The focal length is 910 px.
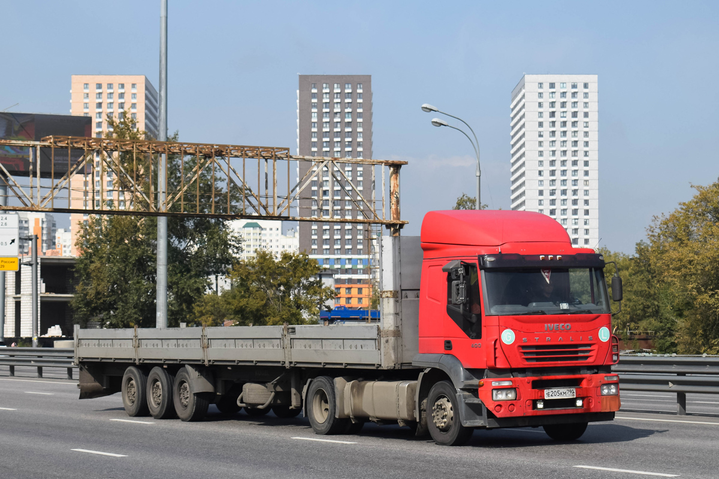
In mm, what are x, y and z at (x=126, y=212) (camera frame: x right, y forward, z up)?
(-6165, 24172, 706)

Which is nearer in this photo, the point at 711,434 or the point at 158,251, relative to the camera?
the point at 711,434

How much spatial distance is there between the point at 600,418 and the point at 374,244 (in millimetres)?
4745

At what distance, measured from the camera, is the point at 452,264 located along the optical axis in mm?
11477

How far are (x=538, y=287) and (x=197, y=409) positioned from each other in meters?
7.36

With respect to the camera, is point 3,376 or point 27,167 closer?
point 3,376

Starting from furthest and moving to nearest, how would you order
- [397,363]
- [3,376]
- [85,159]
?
[3,376]
[85,159]
[397,363]

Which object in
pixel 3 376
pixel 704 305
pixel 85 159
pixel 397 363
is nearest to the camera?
pixel 397 363

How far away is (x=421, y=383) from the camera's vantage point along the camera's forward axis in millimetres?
11836

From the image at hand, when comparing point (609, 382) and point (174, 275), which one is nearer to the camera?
point (609, 382)

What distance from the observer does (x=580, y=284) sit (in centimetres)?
1153

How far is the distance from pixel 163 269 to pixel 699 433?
1829cm

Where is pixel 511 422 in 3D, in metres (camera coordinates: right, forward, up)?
(1.82, 10.89, -2.18)

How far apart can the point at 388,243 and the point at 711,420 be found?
650 centimetres

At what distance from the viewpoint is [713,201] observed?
61438mm

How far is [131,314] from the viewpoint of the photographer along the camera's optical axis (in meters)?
60.5

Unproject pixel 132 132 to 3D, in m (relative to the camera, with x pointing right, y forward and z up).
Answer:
(-14.93, 59.94, 7.06)

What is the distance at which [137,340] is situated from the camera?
17.7m

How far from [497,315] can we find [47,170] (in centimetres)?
6004

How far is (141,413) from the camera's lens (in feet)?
57.0

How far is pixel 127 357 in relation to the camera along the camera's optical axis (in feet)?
58.6

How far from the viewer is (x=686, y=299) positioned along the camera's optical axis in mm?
64688

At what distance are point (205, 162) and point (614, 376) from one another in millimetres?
16590
